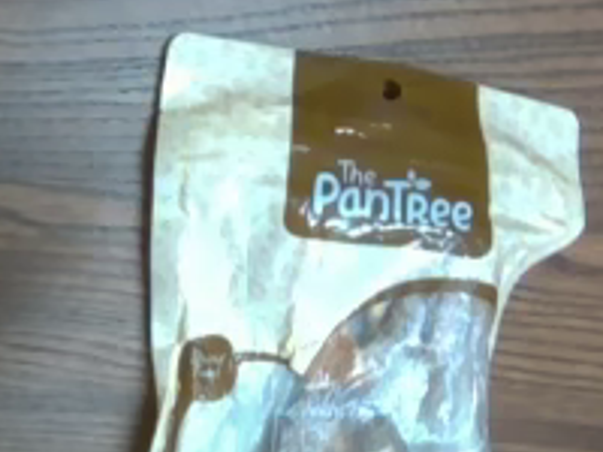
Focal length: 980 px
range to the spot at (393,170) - 33.9 cm
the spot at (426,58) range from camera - 36.3 cm
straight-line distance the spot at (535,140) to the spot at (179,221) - 13.4 cm
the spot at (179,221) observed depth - 32.7 cm
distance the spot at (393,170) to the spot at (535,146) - 6.3 cm
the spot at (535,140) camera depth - 37.4 cm
